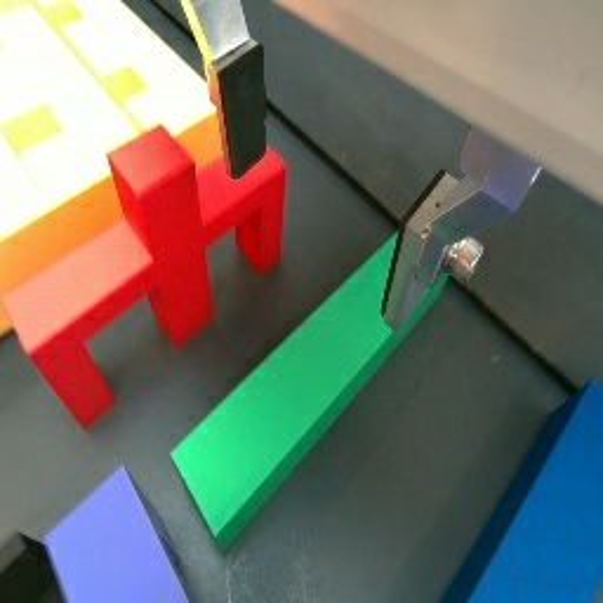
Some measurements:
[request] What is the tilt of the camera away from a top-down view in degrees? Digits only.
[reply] 36
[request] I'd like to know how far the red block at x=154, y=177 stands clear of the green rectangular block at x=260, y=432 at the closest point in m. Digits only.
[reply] 0.055
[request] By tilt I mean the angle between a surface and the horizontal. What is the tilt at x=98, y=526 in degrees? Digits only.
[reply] 1
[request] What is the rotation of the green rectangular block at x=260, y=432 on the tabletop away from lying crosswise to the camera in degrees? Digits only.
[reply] 42
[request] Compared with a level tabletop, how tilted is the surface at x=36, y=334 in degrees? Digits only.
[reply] 2
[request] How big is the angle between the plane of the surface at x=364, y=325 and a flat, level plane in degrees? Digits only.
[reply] 0
